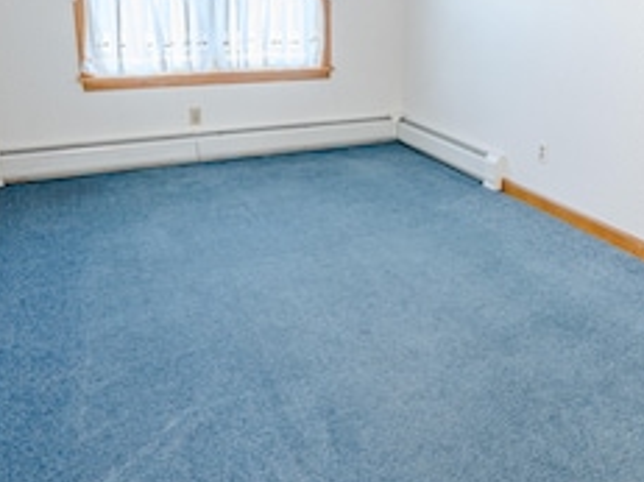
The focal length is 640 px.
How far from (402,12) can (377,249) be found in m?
2.42

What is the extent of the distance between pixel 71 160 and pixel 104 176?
214 mm

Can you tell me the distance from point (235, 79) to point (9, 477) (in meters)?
3.10

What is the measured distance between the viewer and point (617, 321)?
2428mm

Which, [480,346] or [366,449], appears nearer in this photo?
[366,449]

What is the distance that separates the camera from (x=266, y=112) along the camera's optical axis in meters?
4.63

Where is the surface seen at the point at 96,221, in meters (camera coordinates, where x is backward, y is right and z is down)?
(-3.53, -1.11, -0.14)

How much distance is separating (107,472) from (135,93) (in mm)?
2931

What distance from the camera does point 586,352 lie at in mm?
2262

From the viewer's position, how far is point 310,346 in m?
2.39

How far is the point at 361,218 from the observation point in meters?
3.48

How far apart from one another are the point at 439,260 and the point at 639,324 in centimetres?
93

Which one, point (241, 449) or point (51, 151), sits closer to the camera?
point (241, 449)

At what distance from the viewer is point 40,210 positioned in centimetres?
371

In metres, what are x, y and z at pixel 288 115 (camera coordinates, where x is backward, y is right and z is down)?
(-4.70, -0.20, -0.95)

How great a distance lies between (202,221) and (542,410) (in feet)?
6.83

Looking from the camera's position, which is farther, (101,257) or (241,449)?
(101,257)

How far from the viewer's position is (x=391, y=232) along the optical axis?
10.8 feet

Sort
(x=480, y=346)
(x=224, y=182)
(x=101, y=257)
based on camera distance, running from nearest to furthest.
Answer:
(x=480, y=346) < (x=101, y=257) < (x=224, y=182)

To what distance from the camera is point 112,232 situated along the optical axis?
3.38 metres

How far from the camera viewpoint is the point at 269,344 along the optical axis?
2422 millimetres

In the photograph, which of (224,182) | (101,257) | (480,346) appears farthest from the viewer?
(224,182)

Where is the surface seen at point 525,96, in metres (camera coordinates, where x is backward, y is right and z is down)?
(-3.54, 1.21, -0.86)
